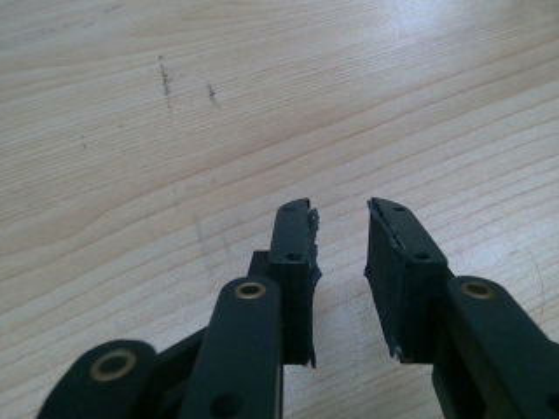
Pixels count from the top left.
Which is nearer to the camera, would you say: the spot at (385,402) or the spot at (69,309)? the spot at (385,402)
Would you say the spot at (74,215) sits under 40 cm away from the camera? yes
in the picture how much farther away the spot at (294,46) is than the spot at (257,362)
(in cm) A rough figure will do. 14 cm
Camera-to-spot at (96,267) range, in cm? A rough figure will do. 15 cm
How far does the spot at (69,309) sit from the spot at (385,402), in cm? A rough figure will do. 12 cm
